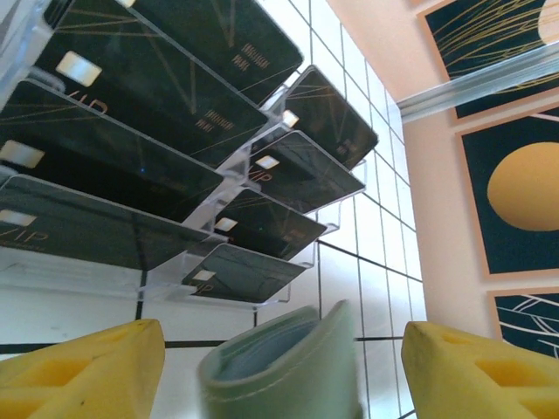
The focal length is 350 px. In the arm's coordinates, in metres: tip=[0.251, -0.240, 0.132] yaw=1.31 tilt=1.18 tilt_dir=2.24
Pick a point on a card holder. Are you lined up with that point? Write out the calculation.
Card holder: at (288, 371)
Spot straight below the gripper: (66, 339)
Offset right in the picture ~ 0.008 m
Offset up in the picture ~ -0.009 m
Picture right, in the arm's axes = (cos(yaw), sin(yaw)) = (cos(1.31), sin(1.31)) = (0.258, 0.966)
Picture up, in the arm's axes = (-sin(yaw), cos(yaw)) = (-0.966, 0.258)
Move = offset right * picture right + offset up * picture up = 0.008 * (0.258, 0.966) + (-0.009) * (-0.966, 0.258) = (0.011, 0.005) m
Target = tip + move = (0.251, -0.240) + (0.011, 0.005) = (0.262, -0.235) m
Distance to move = sqrt(0.011**2 + 0.005**2) = 0.012 m
Lined up (within 0.02 m)? 0.012 < 0.02, so yes
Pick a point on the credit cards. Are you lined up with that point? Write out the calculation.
Credit cards: at (132, 114)
Spot straight below the gripper: (66, 339)
Offset right in the picture ~ -0.024 m, ignoring height (the point only appears right of the landing spot because of the viewpoint)
Offset up in the picture ~ 0.083 m
Picture right, in the arm's axes = (cos(yaw), sin(yaw)) = (cos(1.31), sin(1.31)) = (0.258, 0.966)
Picture up, in the arm's axes = (-sin(yaw), cos(yaw)) = (-0.966, 0.258)
Move = offset right * picture right + offset up * picture up = -0.024 * (0.258, 0.966) + 0.083 * (-0.966, 0.258) = (-0.086, -0.002) m
Target = tip + move = (0.251, -0.240) + (-0.086, -0.002) = (0.165, -0.242) m
Distance to move = sqrt((-0.086)**2 + (-0.002)**2) = 0.086 m
Lined up (within 0.02 m)? 0.086 >= 0.02, so no
